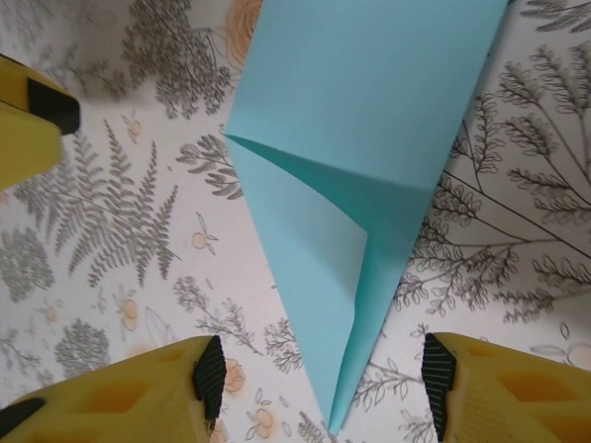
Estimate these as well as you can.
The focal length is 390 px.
Straight-line range from the fingertips to the paper plane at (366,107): 9cm.
